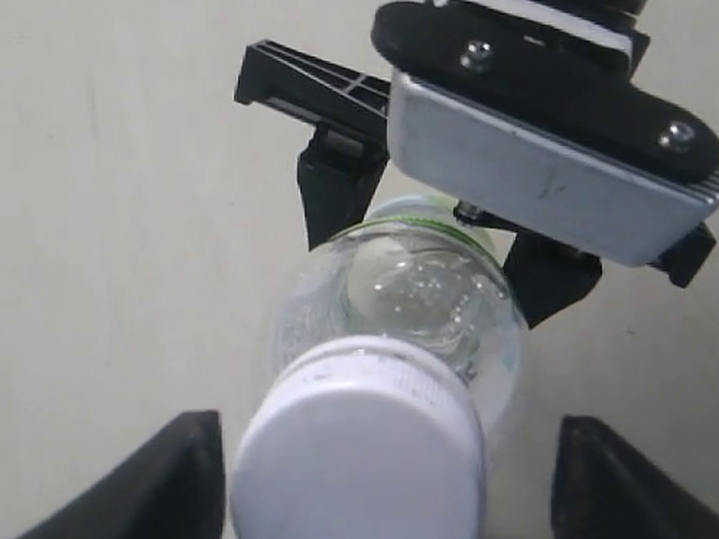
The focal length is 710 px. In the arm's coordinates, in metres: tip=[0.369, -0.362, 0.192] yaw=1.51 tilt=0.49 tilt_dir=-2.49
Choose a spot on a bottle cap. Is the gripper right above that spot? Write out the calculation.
Bottle cap: at (358, 492)
Where the gripper would land: (398, 466)
Offset right in the picture: about 0.000 m
Offset up in the picture: about 0.001 m
Picture right, in the arm's axes = (cos(yaw), sin(yaw)) = (cos(1.51), sin(1.51)) = (0.061, 0.998)
Picture up, in the arm's axes = (-sin(yaw), cos(yaw)) = (-0.998, 0.061)
Move = offset right * picture right + offset up * picture up = 0.000 * (0.061, 0.998) + 0.001 * (-0.998, 0.061) = (-0.001, 0.000) m
Target = tip + move = (0.369, -0.362) + (-0.001, 0.000) = (0.368, -0.362) m
Distance to move = sqrt((-0.001)^2 + 0.000^2) = 0.001 m
Lined up (within 0.02 m)? 0.001 < 0.02, so yes
